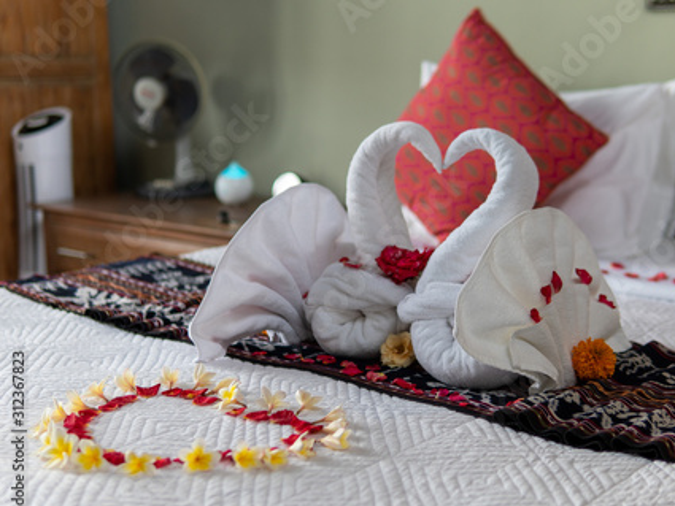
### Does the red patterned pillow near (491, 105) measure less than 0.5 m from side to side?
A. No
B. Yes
B

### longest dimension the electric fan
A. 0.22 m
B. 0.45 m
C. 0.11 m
B

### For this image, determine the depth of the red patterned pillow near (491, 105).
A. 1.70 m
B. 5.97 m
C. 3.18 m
C

